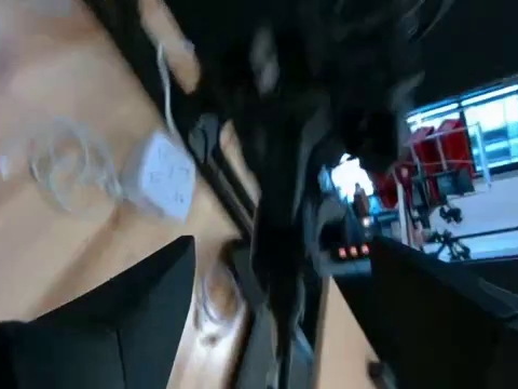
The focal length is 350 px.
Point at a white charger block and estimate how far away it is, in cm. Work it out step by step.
Pixel: (159, 173)
Endpoints: (127, 163), (195, 183)
Size in the image = sqrt((195 - 127)^2 + (183 - 163)^2) = 71 px
Real size ≈ 10.3 cm
Depth = focal length * real size / size in the image = 350 * 10.3 / 71 = 50.8 cm
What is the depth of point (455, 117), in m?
4.120
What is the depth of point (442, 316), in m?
0.073
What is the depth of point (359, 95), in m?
0.222
